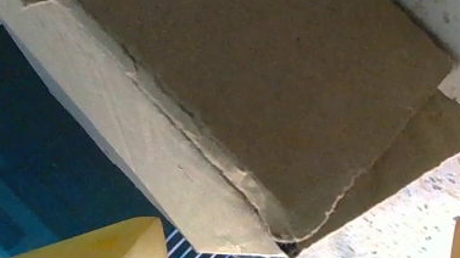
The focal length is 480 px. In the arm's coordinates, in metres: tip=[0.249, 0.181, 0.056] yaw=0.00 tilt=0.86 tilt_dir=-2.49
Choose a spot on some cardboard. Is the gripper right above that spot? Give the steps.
Cardboard: at (230, 59)
Going straight down, the gripper lands at: (444, 87)
Gap right in the picture ≈ -0.027 m
Gap up in the picture ≈ 0.026 m
Picture right, in the arm's axes = (cos(yaw), sin(yaw)) = (cos(0.00), sin(0.00)) = (1.000, 0.000)
Picture up, in the arm's axes = (-sin(yaw), cos(yaw)) = (0.000, 1.000)
Move = gap right × picture right + gap up × picture up = -0.027 × (1.000, 0.000) + 0.026 × (0.000, 1.000) = (-0.027, 0.026) m
Goal = tip + move = (0.249, 0.181) + (-0.027, 0.026) = (0.222, 0.207) m
Distance to move = √((-0.027)² + 0.026²) = 0.037 m
Lined up (within 0.02 m)? 0.037 ≥ 0.02, so no
